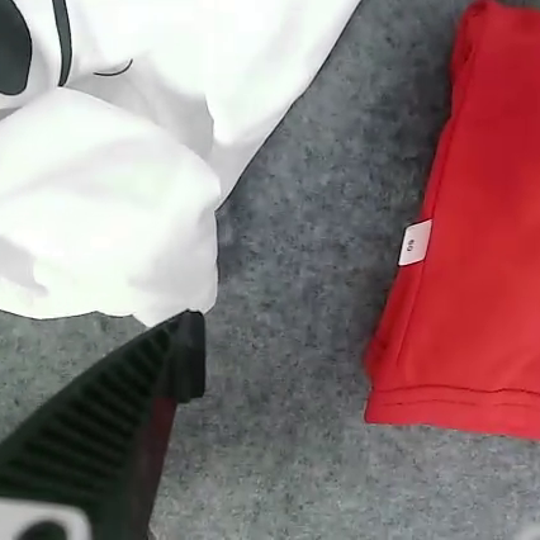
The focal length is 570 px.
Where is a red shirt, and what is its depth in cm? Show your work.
Location: (539, 212)
Edges: (497, 434), (536, 11)
Span in the image = √((536 − 497)² + (434 − 11)²) = 425 px
True span ≈ 16.7 cm
Distance from the camera = focal length × true span / span in the image = 570 × 16.7 / 425 = 22.4 cm
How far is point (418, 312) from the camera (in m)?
0.22
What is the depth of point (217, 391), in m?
0.25
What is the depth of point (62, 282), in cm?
18.0
